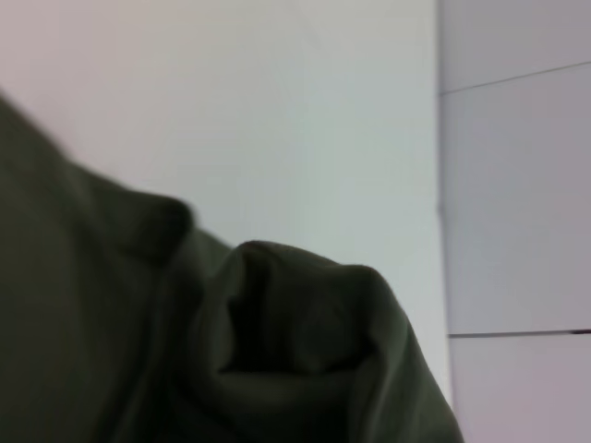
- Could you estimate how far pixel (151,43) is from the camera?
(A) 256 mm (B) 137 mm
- (A)
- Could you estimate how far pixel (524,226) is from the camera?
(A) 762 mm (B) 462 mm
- (A)
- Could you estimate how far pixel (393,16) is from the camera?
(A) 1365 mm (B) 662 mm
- (B)
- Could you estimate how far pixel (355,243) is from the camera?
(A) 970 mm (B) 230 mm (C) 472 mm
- (C)
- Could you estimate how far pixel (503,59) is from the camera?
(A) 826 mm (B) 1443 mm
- (A)
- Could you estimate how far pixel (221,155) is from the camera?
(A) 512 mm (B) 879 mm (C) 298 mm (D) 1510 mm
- (C)
